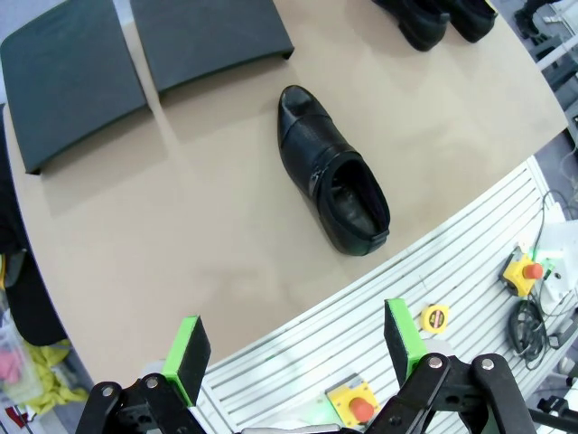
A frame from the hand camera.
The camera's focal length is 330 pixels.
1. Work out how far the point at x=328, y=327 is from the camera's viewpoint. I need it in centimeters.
Approximately 60.4 cm
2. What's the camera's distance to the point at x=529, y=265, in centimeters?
Approximately 60.6 cm
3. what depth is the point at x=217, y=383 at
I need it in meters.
Approximately 0.557 m
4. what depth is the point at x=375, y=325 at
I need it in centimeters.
Approximately 61.7 cm
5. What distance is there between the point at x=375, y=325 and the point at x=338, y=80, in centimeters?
Approximately 46.5 cm
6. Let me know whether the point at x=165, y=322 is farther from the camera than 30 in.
Nope
